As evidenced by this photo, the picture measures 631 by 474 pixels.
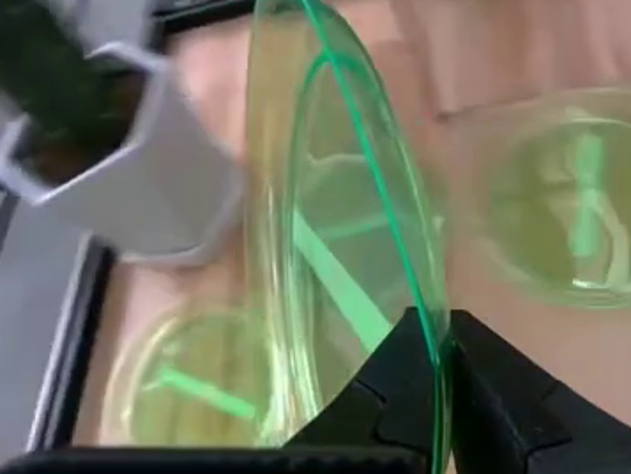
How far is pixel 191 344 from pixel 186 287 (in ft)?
0.17

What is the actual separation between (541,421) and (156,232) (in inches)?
17.02

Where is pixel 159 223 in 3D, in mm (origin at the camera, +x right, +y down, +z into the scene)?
(-117, -10, 459)

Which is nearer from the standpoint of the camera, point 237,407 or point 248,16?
point 237,407

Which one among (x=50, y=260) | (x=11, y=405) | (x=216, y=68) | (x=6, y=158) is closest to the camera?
(x=6, y=158)

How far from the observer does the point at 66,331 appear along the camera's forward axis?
51.9 centimetres

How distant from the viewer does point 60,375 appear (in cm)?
50.1

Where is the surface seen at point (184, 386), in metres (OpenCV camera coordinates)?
(-0.100, 0.117, 0.465)

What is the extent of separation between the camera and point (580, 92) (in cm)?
40.5

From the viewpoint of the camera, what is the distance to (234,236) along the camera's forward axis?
51.4cm

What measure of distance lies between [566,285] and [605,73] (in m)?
0.21

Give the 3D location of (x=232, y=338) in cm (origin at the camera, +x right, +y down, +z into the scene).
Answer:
(-6.4, 8.0, 46.7)

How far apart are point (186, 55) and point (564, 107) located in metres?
0.43

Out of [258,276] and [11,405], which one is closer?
[258,276]

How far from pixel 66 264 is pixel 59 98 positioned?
1.64 metres

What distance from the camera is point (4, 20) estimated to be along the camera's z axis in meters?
0.35

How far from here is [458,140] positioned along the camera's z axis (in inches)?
17.96

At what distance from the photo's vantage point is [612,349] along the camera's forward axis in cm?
30.7

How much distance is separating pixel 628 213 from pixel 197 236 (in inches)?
12.99

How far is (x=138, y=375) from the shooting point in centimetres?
48.6

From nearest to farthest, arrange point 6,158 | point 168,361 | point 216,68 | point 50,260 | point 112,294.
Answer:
point 6,158
point 168,361
point 112,294
point 216,68
point 50,260

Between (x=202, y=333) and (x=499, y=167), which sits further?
(x=202, y=333)

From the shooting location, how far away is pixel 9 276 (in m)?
1.99
